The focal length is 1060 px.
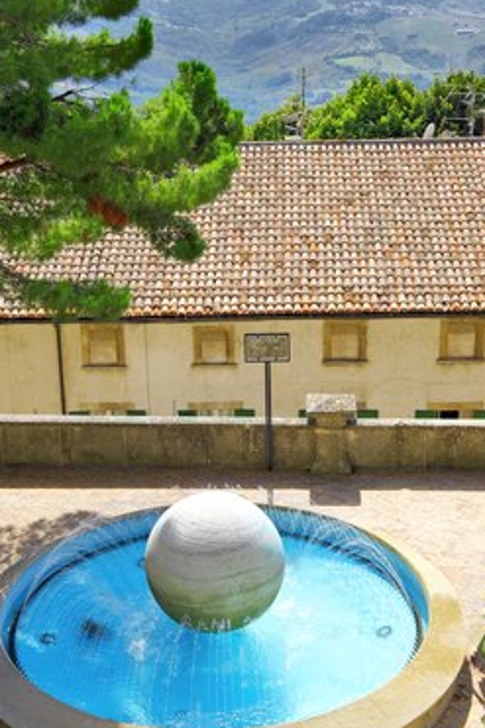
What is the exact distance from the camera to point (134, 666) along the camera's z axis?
38.4 feet

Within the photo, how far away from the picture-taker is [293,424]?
16176 millimetres

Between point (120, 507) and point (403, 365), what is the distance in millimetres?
10878

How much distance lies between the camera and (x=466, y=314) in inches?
923

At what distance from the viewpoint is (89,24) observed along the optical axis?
1625 centimetres

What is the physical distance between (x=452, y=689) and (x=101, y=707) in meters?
3.59

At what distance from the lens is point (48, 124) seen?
45.3 feet

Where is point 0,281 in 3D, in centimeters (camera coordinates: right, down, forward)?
(-359, -123, 1574)

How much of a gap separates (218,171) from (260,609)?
7.00 metres

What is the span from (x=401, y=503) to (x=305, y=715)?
15.7 feet

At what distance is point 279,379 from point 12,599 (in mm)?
12684

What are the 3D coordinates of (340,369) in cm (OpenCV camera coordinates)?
(225, 13, 2445)

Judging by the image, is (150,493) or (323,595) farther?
(150,493)

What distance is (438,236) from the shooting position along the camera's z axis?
82.2 feet

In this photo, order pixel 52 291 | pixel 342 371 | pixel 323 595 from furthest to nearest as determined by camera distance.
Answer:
pixel 342 371
pixel 52 291
pixel 323 595

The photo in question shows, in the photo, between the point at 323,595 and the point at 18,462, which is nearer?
the point at 323,595

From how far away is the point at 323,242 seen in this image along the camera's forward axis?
986 inches

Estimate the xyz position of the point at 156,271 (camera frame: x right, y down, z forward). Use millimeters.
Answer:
(-1991, -2129, 24393)

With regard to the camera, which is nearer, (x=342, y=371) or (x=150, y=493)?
(x=150, y=493)

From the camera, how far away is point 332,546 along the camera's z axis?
14.1 meters

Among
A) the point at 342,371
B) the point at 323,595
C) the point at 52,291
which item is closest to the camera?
the point at 323,595

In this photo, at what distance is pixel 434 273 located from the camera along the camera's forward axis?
24.2 m

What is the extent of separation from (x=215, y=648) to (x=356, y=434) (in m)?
5.23
